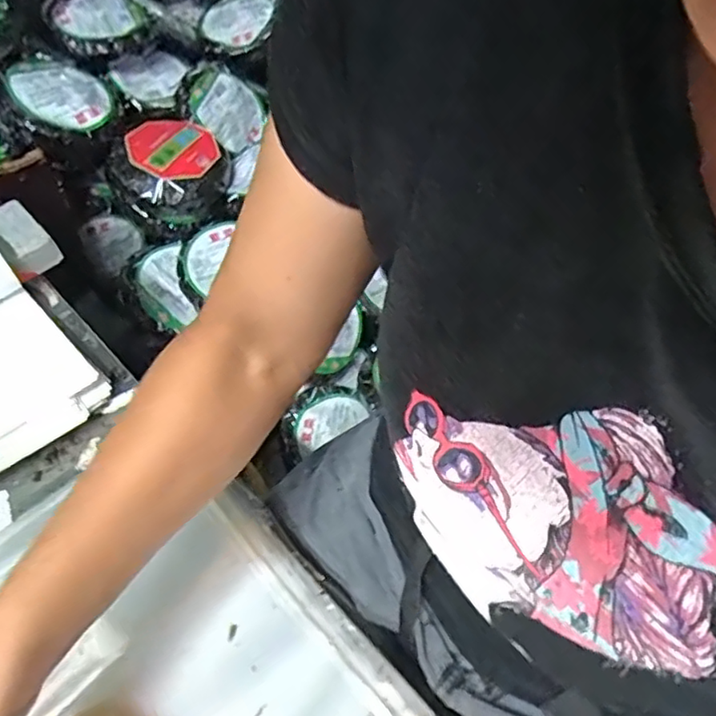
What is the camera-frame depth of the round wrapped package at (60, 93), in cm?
95.5
